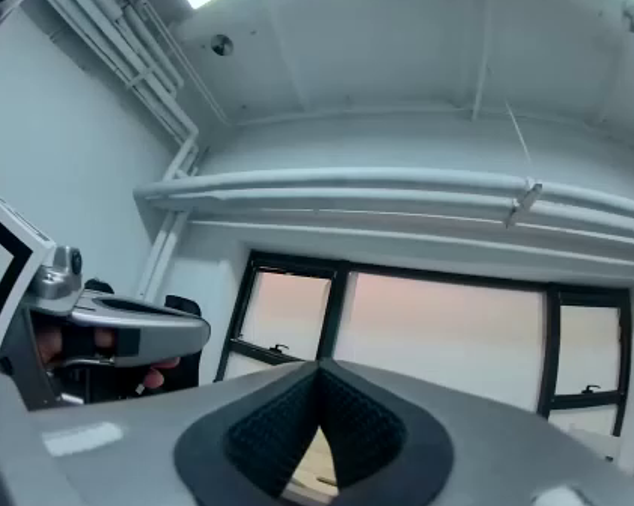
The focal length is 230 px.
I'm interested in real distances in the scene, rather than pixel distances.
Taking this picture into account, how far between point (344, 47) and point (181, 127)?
1.646m

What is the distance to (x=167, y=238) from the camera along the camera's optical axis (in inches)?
75.34

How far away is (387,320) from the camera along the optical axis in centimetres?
163.0

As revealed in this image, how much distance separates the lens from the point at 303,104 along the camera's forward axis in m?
1.981

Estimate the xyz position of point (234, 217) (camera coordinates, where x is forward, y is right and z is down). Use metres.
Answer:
(2.000, -0.762, -0.324)

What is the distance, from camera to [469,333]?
1403 millimetres

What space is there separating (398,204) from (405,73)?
1.248 m

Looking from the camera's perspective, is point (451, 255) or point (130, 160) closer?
point (451, 255)

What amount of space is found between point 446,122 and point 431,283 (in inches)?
52.81

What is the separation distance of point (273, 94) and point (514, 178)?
2175mm

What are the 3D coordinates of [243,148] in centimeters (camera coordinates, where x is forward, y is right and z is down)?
(220.2, -78.2, -110.3)

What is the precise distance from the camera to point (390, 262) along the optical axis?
161.9cm

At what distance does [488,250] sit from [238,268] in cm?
196.9

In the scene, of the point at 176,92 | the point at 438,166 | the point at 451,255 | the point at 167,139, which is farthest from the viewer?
the point at 167,139

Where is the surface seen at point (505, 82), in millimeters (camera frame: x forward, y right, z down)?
(1228, 1517, -1377)

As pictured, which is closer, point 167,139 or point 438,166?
point 438,166

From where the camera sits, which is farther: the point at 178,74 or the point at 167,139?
the point at 167,139

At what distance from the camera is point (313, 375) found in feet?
0.326

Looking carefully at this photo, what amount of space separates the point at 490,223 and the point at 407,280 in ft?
2.394

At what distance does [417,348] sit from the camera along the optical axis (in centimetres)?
149.0

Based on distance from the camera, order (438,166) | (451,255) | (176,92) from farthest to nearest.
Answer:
(176,92) > (438,166) > (451,255)

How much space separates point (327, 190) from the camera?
1.369 metres

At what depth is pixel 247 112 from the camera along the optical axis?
7.319 ft
